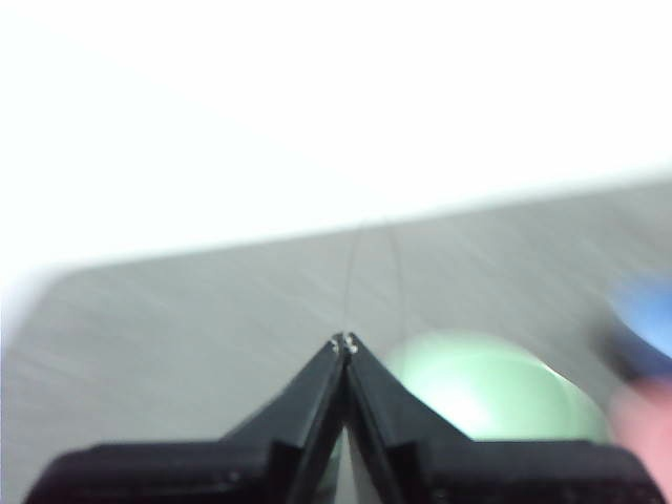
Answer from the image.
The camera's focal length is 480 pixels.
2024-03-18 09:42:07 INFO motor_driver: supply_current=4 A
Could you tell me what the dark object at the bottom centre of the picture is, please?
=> The robot's or hand-held gripper
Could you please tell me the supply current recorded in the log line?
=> 4 A
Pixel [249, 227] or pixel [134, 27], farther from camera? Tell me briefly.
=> Farther: pixel [249, 227]
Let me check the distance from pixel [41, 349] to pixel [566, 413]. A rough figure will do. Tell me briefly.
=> Estimated: 59 cm.
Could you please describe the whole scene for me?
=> A dark gripper reaches in from the bottom of the picture over a grey surface, with a very bright white area behind it. Towards the right there is a blurry pale green rounded object, with a blue one and a pinkish-red one at the right edge. Most of the view beyond the gripper is out of focus.
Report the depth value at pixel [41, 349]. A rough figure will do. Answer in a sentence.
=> The depth is 60 cm.
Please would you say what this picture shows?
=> It shows a blurry close-up view of a dark gripper above a grey surface, with green, blue and pinkish-red objects towards the right.
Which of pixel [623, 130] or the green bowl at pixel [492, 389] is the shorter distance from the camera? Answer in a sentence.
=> It's the green bowl at pixel [492, 389].
